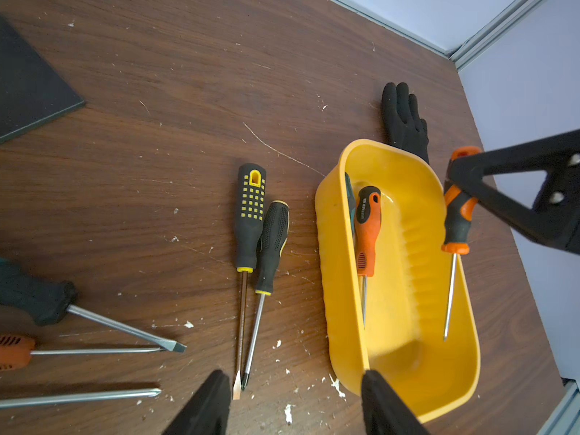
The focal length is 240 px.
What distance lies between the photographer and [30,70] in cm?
19.2

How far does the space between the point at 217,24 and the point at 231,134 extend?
0.133 m

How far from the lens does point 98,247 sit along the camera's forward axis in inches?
7.14

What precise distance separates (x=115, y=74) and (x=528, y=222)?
1.092ft

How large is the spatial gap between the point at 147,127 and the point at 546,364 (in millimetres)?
745

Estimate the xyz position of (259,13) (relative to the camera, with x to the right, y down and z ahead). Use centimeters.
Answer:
(-3.9, -24.6, 33.6)

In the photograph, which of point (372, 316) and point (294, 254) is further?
point (372, 316)

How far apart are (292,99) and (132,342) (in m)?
0.293

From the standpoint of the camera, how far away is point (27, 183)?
17.4cm

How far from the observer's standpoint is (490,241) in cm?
47.2

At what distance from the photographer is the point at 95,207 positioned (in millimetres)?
188

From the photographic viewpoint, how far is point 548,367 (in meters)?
0.448

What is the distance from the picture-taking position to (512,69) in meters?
0.553

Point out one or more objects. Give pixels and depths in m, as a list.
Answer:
- desktop [132, 150]: 0.213 m
- orange-and-black screwdriver [457, 222]: 0.194 m

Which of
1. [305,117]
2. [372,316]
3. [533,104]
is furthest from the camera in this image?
[533,104]

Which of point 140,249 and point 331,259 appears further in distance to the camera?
point 331,259

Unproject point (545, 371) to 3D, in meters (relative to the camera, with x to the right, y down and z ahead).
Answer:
(0.484, 0.271, 0.436)

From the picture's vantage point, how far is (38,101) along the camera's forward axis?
18.8cm
